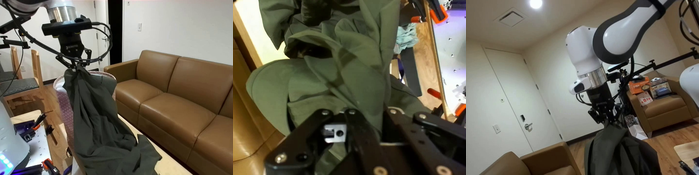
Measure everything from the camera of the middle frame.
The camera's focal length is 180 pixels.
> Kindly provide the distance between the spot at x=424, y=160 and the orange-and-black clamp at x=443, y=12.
0.440 m
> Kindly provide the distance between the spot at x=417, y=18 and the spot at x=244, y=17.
0.684 m
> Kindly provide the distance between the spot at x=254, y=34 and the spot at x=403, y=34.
0.735 m
